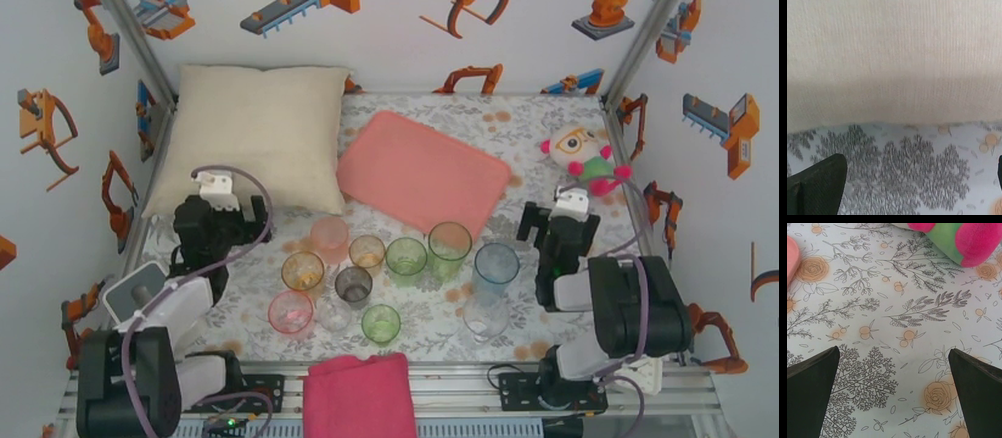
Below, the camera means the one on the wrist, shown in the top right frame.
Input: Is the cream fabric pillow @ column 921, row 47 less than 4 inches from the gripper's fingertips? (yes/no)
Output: Yes
